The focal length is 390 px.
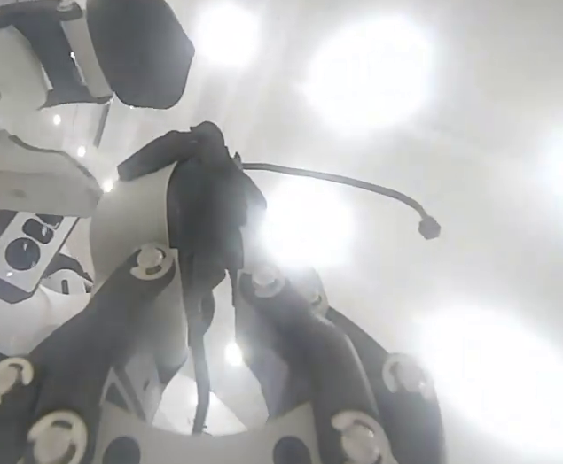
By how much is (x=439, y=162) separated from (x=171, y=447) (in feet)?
12.825

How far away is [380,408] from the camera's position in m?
0.079

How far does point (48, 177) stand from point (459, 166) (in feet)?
12.595

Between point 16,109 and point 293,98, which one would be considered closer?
point 16,109

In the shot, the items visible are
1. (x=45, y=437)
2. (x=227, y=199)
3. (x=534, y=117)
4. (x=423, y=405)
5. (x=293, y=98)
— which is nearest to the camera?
(x=45, y=437)

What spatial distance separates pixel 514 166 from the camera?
3.398 metres

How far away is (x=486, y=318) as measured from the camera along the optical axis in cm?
357.3

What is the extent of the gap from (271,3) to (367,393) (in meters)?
5.325

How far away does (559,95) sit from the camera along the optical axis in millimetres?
3209

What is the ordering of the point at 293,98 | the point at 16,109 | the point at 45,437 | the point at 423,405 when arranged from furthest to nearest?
the point at 293,98 > the point at 16,109 > the point at 423,405 > the point at 45,437

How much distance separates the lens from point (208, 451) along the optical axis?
6.6cm

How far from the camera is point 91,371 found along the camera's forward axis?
0.229 ft

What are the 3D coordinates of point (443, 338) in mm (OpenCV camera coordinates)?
(1284, 832, 3740)

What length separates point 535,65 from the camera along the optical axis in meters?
3.270

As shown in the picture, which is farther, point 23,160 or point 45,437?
point 23,160

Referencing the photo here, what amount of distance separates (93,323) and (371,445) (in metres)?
0.054

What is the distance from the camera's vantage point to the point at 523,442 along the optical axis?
3.530 metres

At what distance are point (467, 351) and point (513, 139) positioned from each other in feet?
5.668

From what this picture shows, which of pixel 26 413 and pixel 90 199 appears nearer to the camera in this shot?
pixel 26 413

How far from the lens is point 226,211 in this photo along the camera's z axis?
0.375 ft

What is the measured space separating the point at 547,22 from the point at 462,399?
3.031m

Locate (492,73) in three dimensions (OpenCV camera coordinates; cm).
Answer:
(168.4, -134.0, 342.8)

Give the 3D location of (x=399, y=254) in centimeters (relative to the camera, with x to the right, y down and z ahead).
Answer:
(100.7, 15.3, 387.4)
